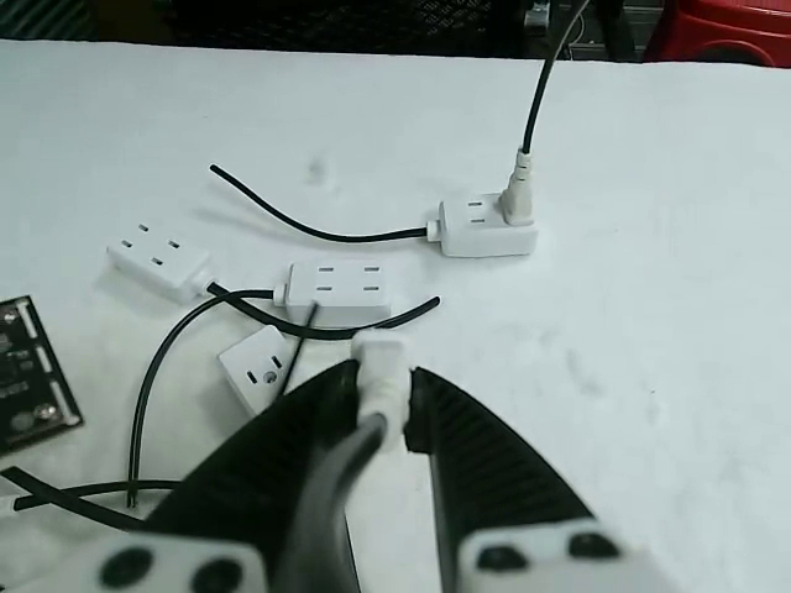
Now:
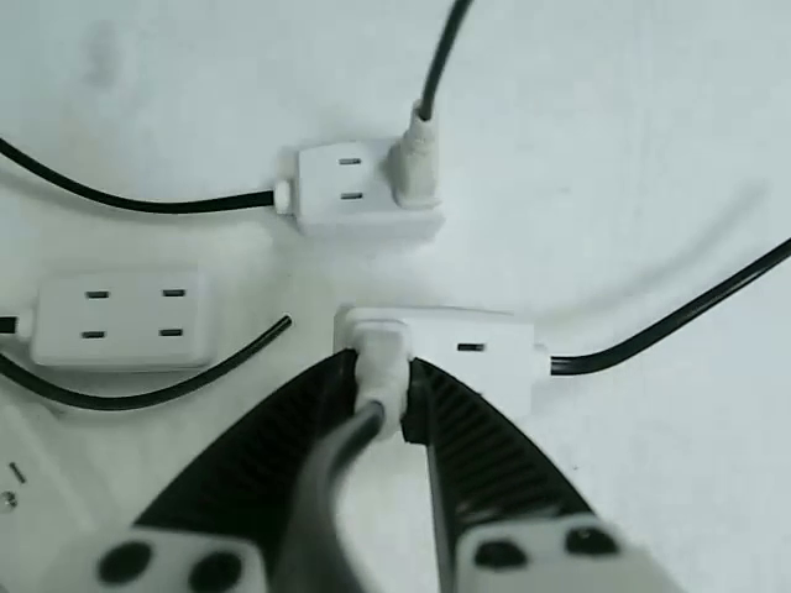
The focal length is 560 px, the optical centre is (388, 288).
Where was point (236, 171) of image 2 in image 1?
[401, 222]
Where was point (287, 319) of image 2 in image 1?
[437, 298]
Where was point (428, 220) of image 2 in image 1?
[529, 232]
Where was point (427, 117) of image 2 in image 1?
[526, 151]
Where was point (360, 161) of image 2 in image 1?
[481, 203]
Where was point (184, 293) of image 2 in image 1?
[379, 269]
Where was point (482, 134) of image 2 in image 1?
[558, 200]
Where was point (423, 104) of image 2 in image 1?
[524, 145]
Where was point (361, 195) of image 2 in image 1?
[484, 220]
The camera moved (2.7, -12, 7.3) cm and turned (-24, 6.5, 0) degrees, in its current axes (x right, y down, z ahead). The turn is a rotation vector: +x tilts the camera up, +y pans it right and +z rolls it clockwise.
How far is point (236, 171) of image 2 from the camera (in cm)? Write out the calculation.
In image 1: (401, 222)
Lens distortion: small
Corrected for the turn = (401, 222) rotated by (24, -6.5, 0) degrees = (333, -46)
Disparity in y = -46 - 171 = -217 px
Pixels from centre = -46 - 288 = -334 px
Depth = (focal length * move down - pixels from centre * move ahead) / disparity = (560 * (-12) - (-334) * 7.3) / (-217) = (-6720 - (-2438.2)) / (-217) = -4281.8 / (-217) = 19.7 cm
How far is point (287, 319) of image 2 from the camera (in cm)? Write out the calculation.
In image 1: (437, 298)
Lens distortion: small
Corrected for the turn = (437, 298) rotated by (24, -6.5, 0) degrees = (374, 51)
Disparity in y = 51 - 319 = -268 px
Pixels from centre = 51 - 288 = -237 px
Depth = (focal length * move down - pixels from centre * move ahead) / disparity = (560 * (-12) - (-237) * 7.3) / (-268) = (-6720 - (-1730.1)) / (-268) = -4989.9 / (-268) = 18.6 cm
